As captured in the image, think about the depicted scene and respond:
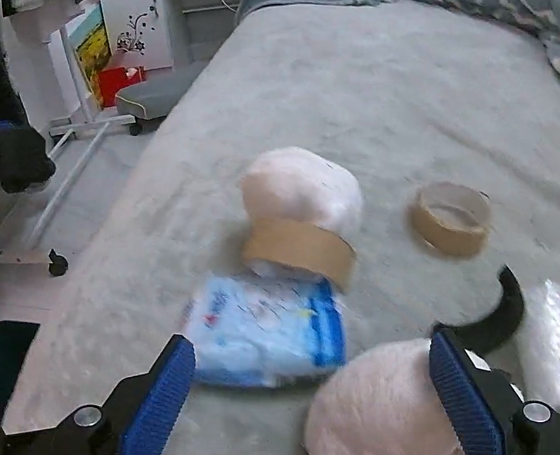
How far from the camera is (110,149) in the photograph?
1.246 meters

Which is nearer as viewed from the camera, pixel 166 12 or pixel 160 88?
pixel 160 88

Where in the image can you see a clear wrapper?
[557,341]

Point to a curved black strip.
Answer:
(500, 315)

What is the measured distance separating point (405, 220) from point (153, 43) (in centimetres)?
164.0

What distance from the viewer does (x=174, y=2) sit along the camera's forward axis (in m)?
1.500

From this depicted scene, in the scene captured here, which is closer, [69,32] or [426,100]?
[426,100]

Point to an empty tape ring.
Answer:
(450, 218)

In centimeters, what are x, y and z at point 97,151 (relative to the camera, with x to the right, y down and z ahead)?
(-64.1, -26.4, 124.3)

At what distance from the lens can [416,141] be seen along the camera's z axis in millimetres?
310

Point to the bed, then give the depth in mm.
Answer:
[439, 109], 357 mm

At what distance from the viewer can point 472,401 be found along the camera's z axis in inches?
2.93

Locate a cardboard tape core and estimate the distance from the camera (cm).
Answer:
(299,248), 17.0 cm

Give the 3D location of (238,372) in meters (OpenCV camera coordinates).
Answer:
(-0.018, 0.059, 0.150)

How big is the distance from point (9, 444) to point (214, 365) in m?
0.095

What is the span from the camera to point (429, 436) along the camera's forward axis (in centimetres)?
9.5

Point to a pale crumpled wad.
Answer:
(389, 445)

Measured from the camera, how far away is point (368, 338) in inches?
7.02

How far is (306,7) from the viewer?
2.549 ft

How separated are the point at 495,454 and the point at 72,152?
145.0cm

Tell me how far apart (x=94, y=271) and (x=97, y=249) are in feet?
0.078

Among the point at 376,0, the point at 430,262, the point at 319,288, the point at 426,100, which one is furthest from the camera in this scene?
the point at 376,0

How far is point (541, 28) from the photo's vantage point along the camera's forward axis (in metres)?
0.625
